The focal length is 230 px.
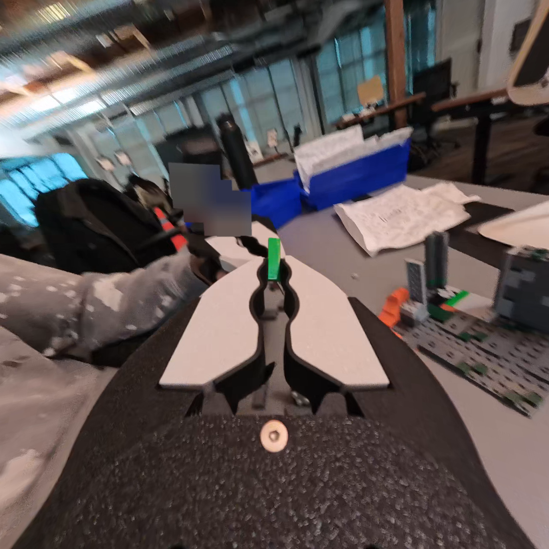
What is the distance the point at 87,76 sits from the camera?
4.02m

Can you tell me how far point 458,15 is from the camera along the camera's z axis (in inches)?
145.75

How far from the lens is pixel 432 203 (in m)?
0.42

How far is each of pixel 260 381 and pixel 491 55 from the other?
5725 millimetres

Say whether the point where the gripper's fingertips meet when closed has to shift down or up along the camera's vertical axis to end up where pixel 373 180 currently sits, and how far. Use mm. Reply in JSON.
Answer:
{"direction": "up", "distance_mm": 251}

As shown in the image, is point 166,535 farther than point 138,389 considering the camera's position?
No

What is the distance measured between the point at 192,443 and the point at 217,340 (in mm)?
31

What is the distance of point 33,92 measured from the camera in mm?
3948

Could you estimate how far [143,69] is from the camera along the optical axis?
417.7cm

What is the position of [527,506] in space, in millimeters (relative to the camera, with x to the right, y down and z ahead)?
(143, 131, 130)

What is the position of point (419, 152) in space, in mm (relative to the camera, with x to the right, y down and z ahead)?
(1842, -1541, 2918)

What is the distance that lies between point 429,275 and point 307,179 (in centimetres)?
58.2

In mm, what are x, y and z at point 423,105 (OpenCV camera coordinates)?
(2111, -2399, 3261)

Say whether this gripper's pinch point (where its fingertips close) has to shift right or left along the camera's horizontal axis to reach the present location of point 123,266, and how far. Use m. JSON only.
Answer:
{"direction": "left", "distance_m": 0.635}

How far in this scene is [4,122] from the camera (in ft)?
13.53

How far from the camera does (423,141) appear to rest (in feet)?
11.59

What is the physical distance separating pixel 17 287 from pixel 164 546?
1.594 ft

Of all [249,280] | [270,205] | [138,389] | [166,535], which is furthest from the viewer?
[270,205]

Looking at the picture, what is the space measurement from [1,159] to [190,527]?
23.069ft

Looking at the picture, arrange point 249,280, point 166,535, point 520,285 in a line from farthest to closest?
point 520,285
point 249,280
point 166,535

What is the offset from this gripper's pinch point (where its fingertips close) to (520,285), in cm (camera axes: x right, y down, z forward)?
(21.1, 1.8, 5.3)

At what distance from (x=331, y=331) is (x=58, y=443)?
0.37 metres

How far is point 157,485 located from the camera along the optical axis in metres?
0.04

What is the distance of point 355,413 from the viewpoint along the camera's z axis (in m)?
0.06

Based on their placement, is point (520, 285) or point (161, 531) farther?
point (520, 285)

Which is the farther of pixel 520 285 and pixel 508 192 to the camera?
pixel 508 192

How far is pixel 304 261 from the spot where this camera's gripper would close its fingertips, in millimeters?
309
